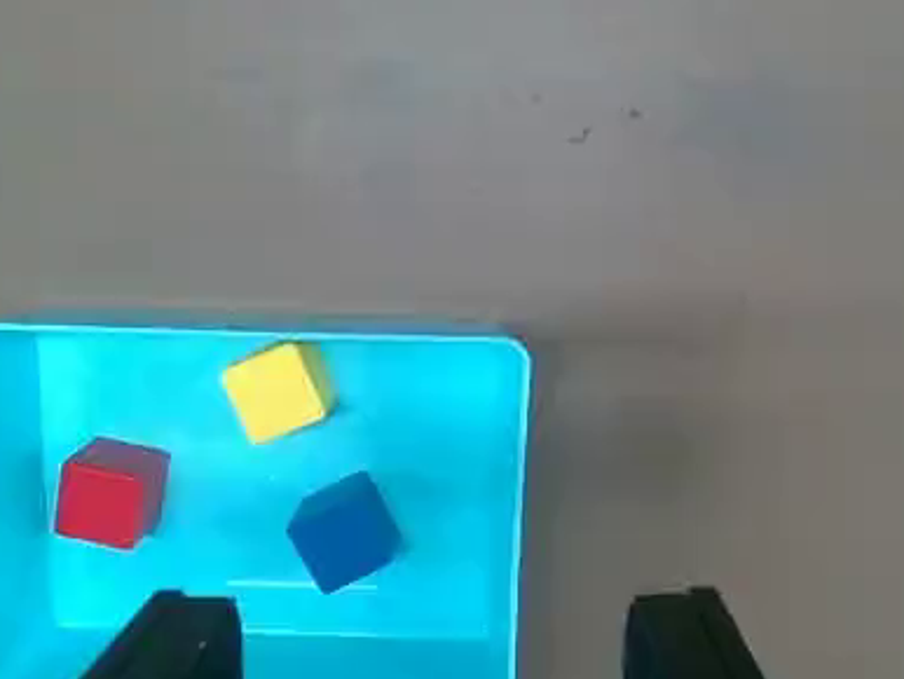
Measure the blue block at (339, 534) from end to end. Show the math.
Actual span ≈ 5.8 cm
Endpoints: (301, 554), (387, 511)
Span in the image = sqrt((387 - 301)^2 + (554 - 511)^2) = 96 px
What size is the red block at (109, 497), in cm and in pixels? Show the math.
Actual span ≈ 6.4 cm
Endpoints: (100, 545), (121, 441)
Span in the image = sqrt((121 - 100)^2 + (545 - 441)^2) = 106 px
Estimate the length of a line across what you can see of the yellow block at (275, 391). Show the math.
Actual span ≈ 5.5 cm
Endpoints: (235, 407), (324, 372)
Span in the image = sqrt((324 - 235)^2 + (407 - 372)^2) = 96 px
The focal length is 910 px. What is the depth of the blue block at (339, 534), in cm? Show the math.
Distance = focal length * actual span / span in the image = 910 * 5.8 / 96 = 55.0 cm
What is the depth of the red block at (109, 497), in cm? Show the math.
Distance = focal length * actual span / span in the image = 910 * 6.4 / 106 = 54.9 cm
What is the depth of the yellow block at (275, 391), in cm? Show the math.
Distance = focal length * actual span / span in the image = 910 * 5.5 / 96 = 52.1 cm
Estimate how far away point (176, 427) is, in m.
0.586
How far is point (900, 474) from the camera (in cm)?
60.2
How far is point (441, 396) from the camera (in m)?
0.585
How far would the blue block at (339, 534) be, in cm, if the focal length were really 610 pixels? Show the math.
Distance = focal length * actual span / span in the image = 610 * 5.8 / 96 = 36.9 cm
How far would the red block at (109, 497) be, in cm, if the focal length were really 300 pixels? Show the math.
Distance = focal length * actual span / span in the image = 300 * 6.4 / 106 = 18.1 cm
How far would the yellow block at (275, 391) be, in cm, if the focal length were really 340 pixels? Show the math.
Distance = focal length * actual span / span in the image = 340 * 5.5 / 96 = 19.5 cm
